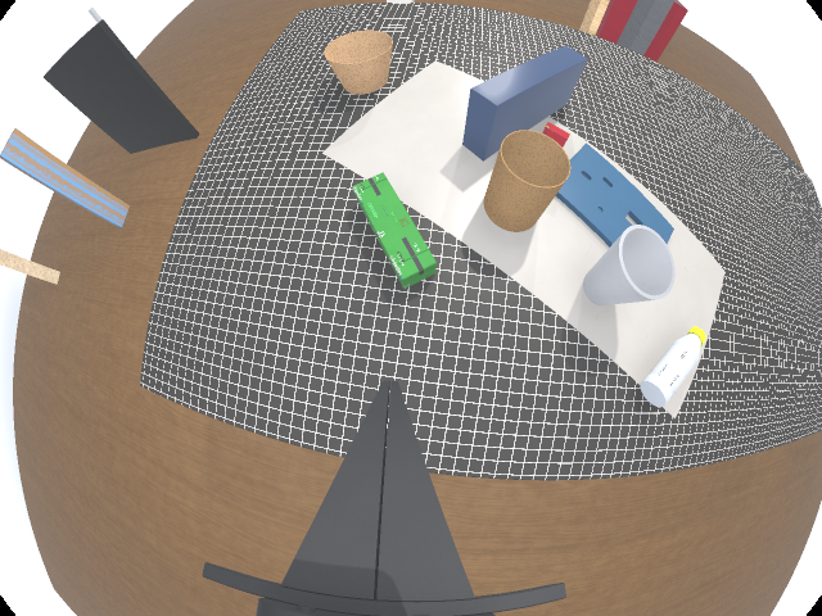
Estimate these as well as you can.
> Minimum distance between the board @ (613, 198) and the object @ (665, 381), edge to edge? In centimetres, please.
9
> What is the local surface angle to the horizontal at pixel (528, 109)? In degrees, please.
90
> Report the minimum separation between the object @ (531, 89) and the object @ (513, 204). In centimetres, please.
4
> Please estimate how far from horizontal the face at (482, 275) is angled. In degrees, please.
0
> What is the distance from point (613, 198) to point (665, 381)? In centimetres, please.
26
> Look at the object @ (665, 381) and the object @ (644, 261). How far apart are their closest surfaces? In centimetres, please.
10
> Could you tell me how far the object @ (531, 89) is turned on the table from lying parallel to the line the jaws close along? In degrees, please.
42
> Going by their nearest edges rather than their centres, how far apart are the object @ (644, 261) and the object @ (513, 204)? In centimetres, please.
8
